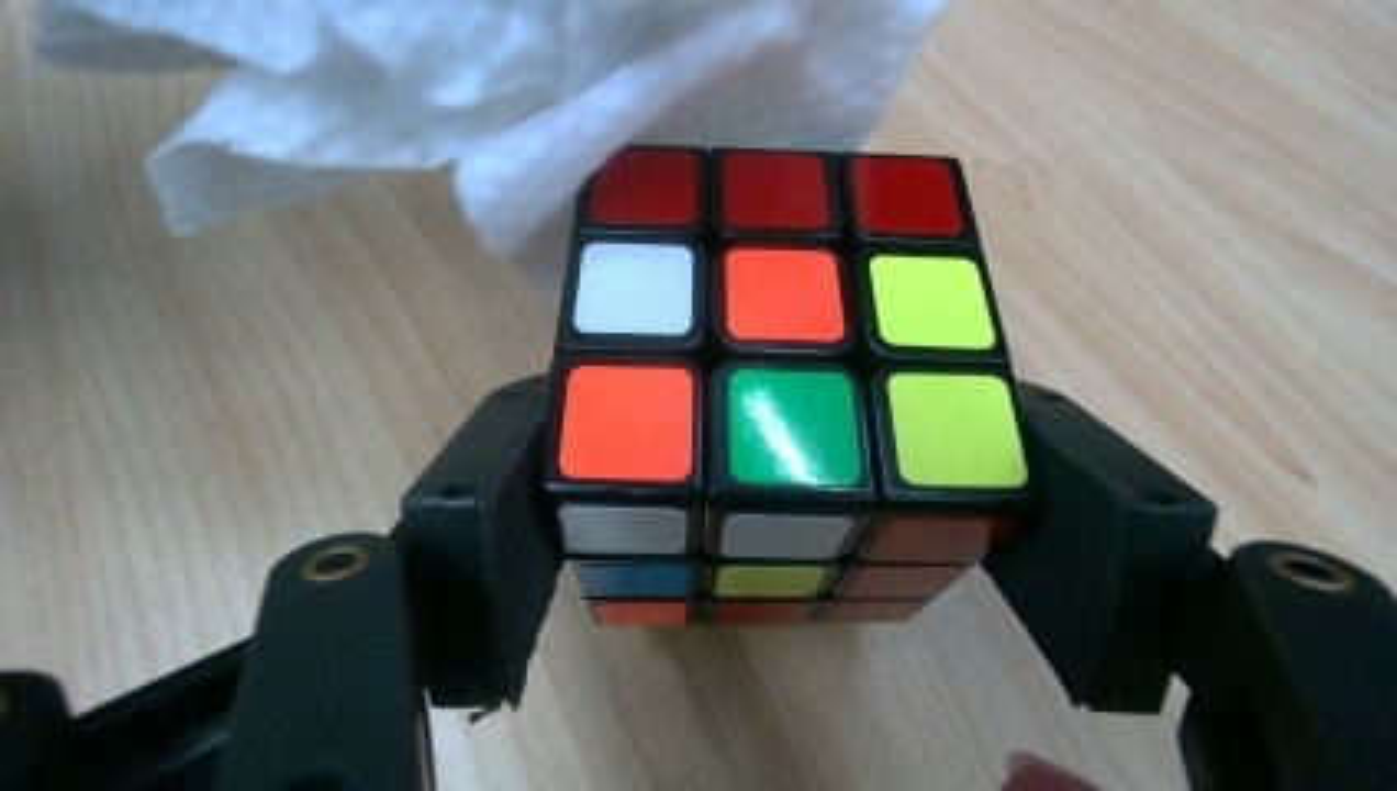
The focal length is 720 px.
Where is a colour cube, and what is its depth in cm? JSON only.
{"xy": [789, 476], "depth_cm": 7.0}
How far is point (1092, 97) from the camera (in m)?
0.221
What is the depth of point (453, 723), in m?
0.131
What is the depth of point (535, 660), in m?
0.136
